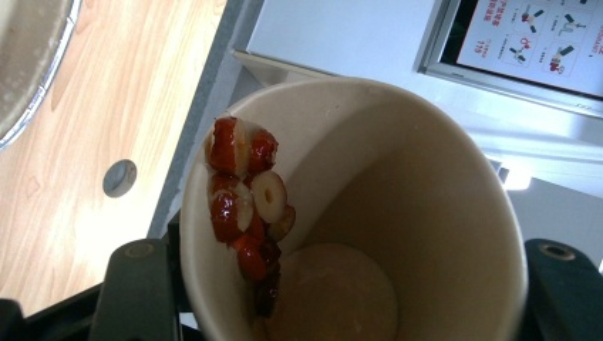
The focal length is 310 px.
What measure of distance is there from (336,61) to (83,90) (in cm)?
129.2

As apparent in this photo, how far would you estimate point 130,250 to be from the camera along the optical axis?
6.8 cm

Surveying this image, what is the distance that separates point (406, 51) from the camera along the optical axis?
4.509ft

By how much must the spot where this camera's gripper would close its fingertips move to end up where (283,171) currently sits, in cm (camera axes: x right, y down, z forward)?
(-1.5, -0.6, 0.3)

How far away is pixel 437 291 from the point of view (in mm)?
91

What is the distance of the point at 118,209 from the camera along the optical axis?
0.390m

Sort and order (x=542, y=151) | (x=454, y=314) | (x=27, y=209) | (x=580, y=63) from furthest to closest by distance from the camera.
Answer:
(x=542, y=151)
(x=580, y=63)
(x=27, y=209)
(x=454, y=314)

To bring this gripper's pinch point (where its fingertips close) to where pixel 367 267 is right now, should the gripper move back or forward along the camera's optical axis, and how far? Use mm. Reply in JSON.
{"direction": "forward", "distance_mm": 37}

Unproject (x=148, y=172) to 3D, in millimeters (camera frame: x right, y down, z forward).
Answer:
(-208, 3, 421)

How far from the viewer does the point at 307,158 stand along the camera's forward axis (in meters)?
0.117

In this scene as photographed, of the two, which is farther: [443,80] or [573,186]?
[573,186]

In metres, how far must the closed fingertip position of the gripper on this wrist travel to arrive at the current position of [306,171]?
0.013

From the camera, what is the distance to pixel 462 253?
0.270 feet

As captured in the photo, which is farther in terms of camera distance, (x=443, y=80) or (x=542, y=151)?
(x=542, y=151)

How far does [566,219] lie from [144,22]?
235.0 cm

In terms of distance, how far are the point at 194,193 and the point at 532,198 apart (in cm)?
231.6

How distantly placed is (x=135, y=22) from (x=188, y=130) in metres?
1.166

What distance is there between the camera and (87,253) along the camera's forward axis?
367mm

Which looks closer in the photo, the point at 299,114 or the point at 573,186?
the point at 299,114

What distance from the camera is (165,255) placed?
0.068m

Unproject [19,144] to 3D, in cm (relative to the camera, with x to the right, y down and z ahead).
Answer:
(-23.8, -2.2, 25.9)

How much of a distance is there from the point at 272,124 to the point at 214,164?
0.078 feet

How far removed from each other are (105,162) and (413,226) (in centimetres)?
35.4

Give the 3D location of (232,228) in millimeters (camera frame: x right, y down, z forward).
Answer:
(-18, 15, 81)

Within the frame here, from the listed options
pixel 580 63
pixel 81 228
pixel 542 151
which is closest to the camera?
pixel 81 228

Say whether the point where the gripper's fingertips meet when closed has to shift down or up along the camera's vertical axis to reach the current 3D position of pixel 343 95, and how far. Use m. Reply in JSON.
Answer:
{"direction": "up", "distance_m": 0.030}

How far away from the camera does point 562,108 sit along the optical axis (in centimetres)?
121.7
